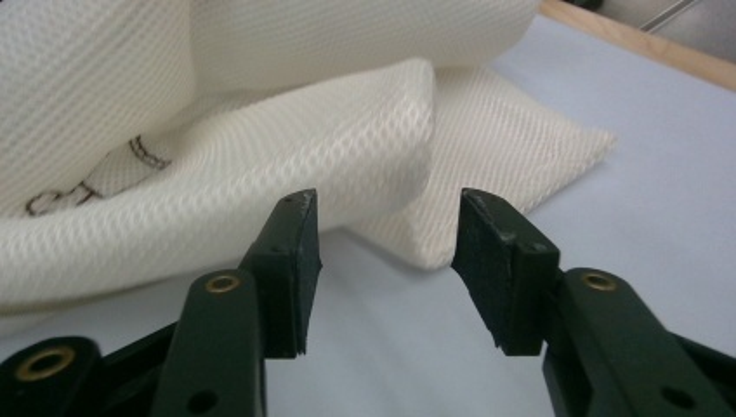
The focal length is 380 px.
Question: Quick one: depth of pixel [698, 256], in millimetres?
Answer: It's roughly 186 mm from the lens.

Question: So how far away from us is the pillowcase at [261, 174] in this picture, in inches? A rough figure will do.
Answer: I'd estimate 5 in.

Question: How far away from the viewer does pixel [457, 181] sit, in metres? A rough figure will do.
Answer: 0.22 m.

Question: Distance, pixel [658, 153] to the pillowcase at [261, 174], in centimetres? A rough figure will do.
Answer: Just about 23 cm.

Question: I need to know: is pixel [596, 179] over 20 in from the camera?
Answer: no

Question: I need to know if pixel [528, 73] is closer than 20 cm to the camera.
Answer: no

